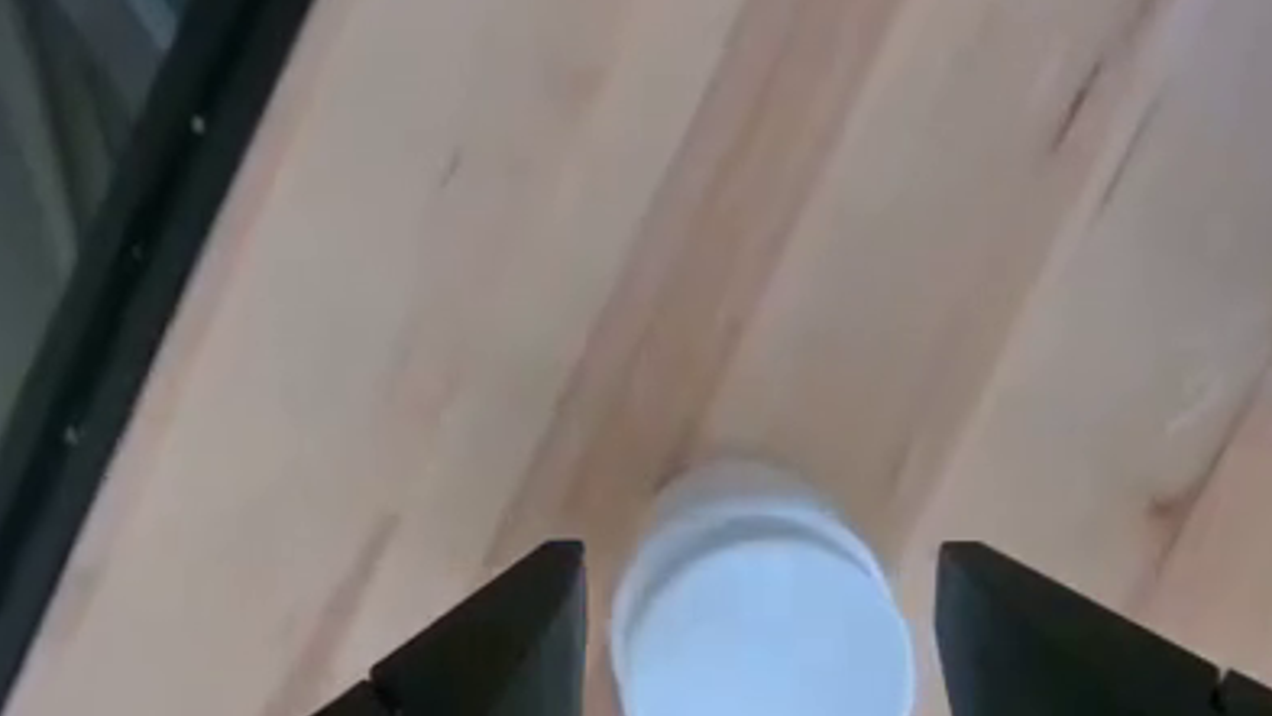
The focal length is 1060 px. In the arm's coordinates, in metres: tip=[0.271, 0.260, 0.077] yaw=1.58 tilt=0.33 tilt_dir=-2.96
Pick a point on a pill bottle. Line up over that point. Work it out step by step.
Pill bottle: pixel (762, 646)
Where the gripper would land: (777, 570)
Offset right in the image: about -0.002 m
Offset up in the image: about -0.009 m
Image right, in the arm's axes = (cos(yaw), sin(yaw)) = (cos(1.58), sin(1.58)) = (-0.009, 1.000)
Image up, in the arm's axes = (-sin(yaw), cos(yaw)) = (-1.000, -0.009)
Move = offset right * image right + offset up * image up = -0.002 * (-0.009, 1.000) + (-0.009) * (-1.000, -0.009) = (0.009, -0.002) m
Target = tip + move = (0.271, 0.260) + (0.009, -0.002) = (0.280, 0.258) m
Distance to move = sqrt(0.009^2 + (-0.002)^2) = 0.009 m
Lined up to begin with (within 0.02 m)? 0.009 < 0.02, so yes
